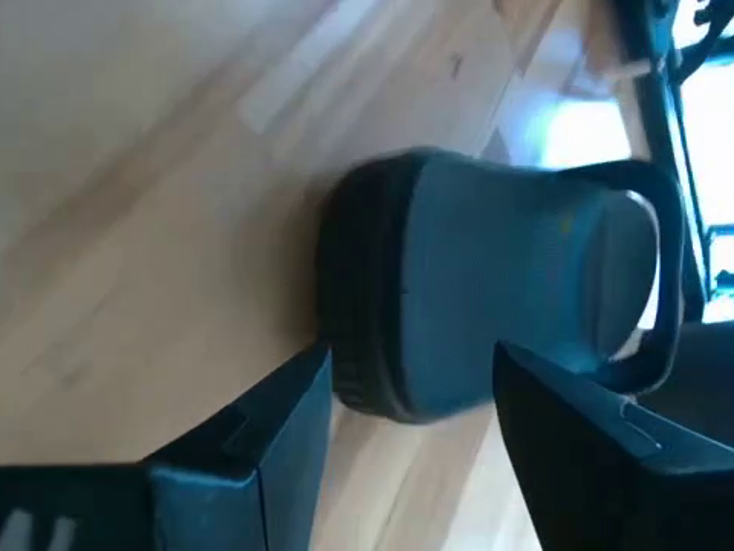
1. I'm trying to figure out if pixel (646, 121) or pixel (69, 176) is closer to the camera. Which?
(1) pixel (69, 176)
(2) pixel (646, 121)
1
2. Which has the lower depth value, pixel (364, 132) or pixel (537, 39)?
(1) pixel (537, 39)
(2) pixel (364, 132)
2
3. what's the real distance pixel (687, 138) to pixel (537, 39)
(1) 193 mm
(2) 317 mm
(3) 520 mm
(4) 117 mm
2
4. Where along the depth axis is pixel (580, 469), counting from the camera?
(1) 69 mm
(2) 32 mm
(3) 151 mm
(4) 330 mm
1
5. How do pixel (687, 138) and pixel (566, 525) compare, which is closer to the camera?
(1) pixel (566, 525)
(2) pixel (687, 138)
1
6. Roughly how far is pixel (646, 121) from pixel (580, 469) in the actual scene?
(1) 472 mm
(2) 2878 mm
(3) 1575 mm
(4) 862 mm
1
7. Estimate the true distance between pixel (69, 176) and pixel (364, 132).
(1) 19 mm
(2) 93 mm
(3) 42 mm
2
